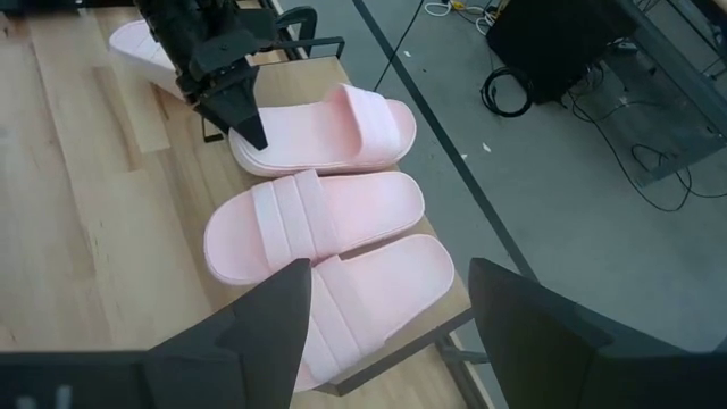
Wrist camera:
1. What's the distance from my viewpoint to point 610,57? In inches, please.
97.1 in
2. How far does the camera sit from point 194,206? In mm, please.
540 mm
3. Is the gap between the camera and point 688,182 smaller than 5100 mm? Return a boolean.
true
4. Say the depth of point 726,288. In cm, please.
211.4 cm
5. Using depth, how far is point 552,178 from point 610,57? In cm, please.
111.4 cm
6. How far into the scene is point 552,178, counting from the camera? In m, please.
2.075 m
